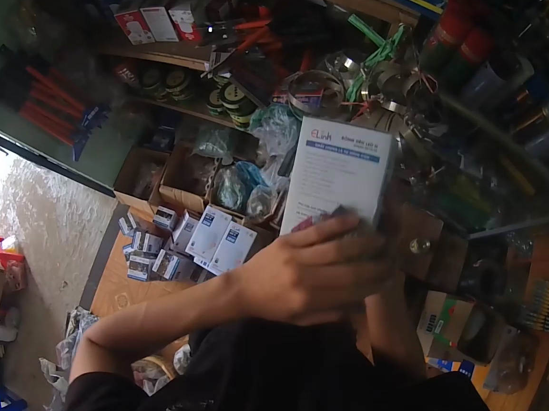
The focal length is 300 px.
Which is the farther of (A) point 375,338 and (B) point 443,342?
(B) point 443,342

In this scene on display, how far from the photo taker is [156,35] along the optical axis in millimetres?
721

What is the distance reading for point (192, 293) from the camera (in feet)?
1.082

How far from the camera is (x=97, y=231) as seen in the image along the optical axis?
1.606m

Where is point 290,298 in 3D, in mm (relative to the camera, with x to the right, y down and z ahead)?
(17, 92, 283)

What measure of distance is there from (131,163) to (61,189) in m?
0.715

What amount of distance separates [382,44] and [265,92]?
1.114 feet

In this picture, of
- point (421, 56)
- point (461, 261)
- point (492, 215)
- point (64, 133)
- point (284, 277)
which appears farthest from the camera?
point (461, 261)

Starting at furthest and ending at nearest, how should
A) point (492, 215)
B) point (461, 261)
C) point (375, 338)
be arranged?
1. point (461, 261)
2. point (492, 215)
3. point (375, 338)

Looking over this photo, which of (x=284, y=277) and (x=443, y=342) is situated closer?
(x=284, y=277)

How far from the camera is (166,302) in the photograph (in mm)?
331

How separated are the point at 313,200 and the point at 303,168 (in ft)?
0.125

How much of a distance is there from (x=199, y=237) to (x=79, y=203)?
122.9cm

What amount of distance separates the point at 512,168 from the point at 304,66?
71.7cm

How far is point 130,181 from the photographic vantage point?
4.985 feet

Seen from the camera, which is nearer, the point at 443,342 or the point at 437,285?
the point at 443,342

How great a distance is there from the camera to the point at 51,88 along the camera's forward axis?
693mm

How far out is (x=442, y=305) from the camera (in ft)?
3.437

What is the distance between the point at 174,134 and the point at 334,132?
121.0 centimetres

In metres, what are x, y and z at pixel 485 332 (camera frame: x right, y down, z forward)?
(0.842, 0.467, 0.855)

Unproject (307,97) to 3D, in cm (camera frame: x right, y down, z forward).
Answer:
(8.0, -25.8, 66.2)

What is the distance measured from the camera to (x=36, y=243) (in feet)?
5.257

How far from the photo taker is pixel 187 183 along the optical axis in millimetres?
1546
